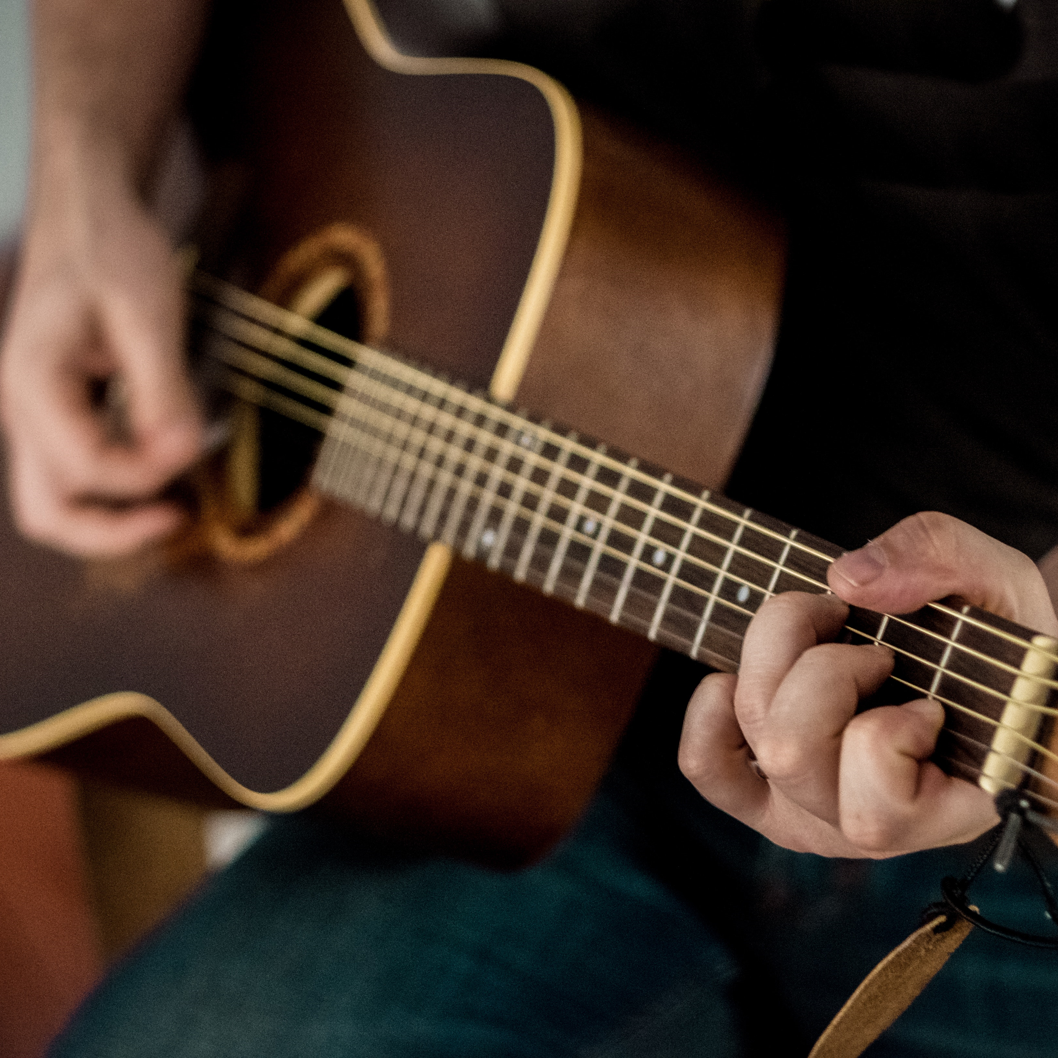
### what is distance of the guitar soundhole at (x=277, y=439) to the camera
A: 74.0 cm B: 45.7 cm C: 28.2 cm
B

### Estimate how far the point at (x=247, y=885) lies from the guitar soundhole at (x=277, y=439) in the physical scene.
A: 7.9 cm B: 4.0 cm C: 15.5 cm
C

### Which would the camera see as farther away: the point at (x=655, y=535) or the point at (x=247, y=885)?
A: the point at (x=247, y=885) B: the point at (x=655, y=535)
A

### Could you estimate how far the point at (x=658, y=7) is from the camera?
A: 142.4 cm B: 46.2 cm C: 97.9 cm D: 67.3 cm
B

